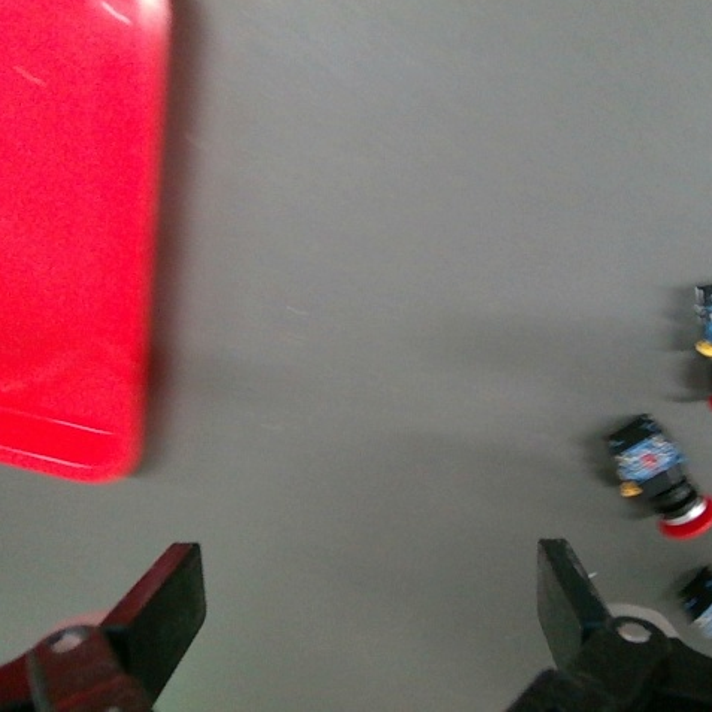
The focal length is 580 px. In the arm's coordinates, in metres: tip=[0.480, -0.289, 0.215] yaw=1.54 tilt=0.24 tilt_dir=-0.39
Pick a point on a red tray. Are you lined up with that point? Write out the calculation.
Red tray: pixel (48, 84)
Going straight down, the gripper lands at: (421, 351)
Gap right in the image ≈ -0.219 m
Gap up in the image ≈ 0.165 m
Image right, in the arm's axes = (cos(yaw), sin(yaw)) = (cos(1.54), sin(1.54)) = (0.031, 1.000)
Image up, in the arm's axes = (-sin(yaw), cos(yaw)) = (-1.000, 0.031)
Move = gap right · image right + gap up · image up = -0.219 · (0.031, 1.000) + 0.165 · (-1.000, 0.031) = (-0.172, -0.214) m
New position = tip + move = (0.480, -0.289) + (-0.172, -0.214) = (0.308, -0.503) m
Distance to move = √((-0.172)² + (-0.214)²) = 0.275 m
Lined up (within 0.02 m)? 0.275 ≥ 0.02, so no
